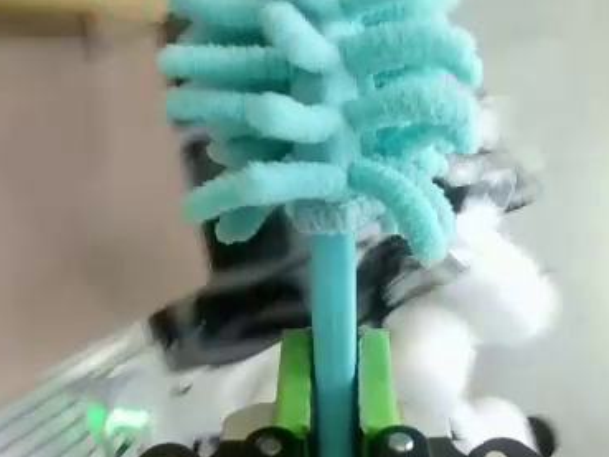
Prompt: Which is the closer of the two, the spot at (43, 337) or the duster near (317, 42)?
A. the duster near (317, 42) B. the spot at (43, 337)
Response: A

Prompt: Could you estimate how far the spot at (499, 251) is from the camera?
A. 0.614 m B. 0.249 m C. 0.391 m D. 0.158 m
Response: A

Prompt: Please report how much more distance separates the camera from the spot at (509, 357) than from the spot at (42, 101).
A. 1.498 m B. 2.838 m C. 0.790 m
Response: B

Prompt: Which is nearer to the camera, would you say: the spot at (50, 433) or the spot at (334, 273)?
A. the spot at (50, 433) B. the spot at (334, 273)
Response: B

Prompt: What's the camera's distance to the spot at (525, 45)?
A. 3.198 m B. 4.538 m
Response: A

Prompt: Distance of the spot at (50, 433) relative to the duster near (317, 42)?
A. 0.930 m B. 1.475 m
Response: A

Prompt: Quick check: how far is the spot at (334, 273) from the spot at (43, 337)?
A. 3.452 m B. 0.717 m C. 1.573 m D. 7.577 m
Response: B

